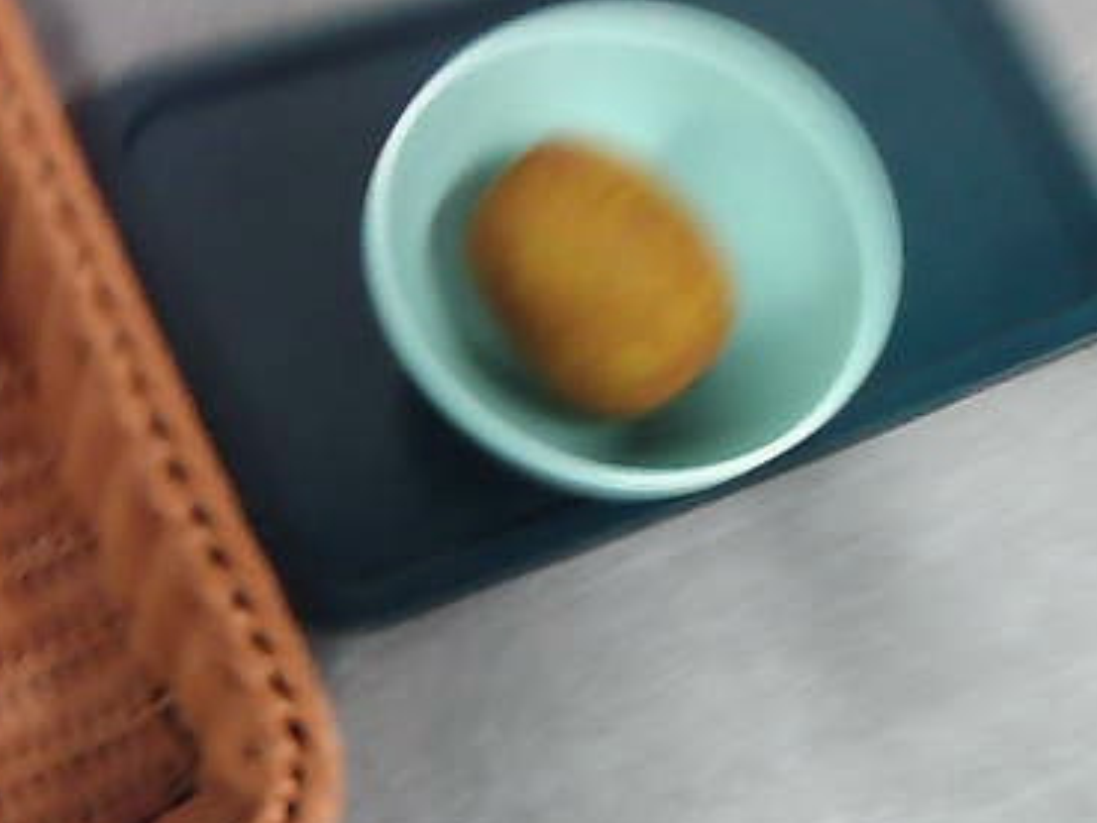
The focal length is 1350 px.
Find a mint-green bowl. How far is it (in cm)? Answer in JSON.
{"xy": [673, 84], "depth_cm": 34.5}
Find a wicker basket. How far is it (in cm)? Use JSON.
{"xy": [52, 729], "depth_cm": 31.3}
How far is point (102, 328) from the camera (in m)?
0.285
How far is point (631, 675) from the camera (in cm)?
34.9
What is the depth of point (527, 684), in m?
0.344
